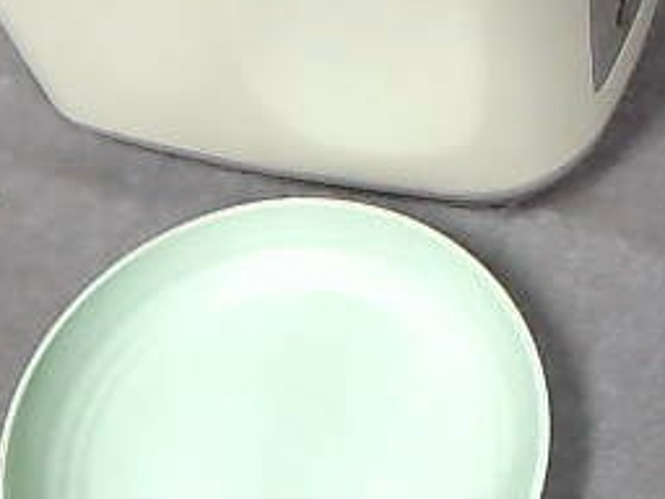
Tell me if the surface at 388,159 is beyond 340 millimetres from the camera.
yes
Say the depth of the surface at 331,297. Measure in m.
0.449 metres
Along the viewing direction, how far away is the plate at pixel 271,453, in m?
0.419 metres
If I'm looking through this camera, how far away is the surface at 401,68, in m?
0.390 metres
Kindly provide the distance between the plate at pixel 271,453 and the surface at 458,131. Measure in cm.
13.0 centimetres
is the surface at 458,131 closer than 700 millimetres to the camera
yes
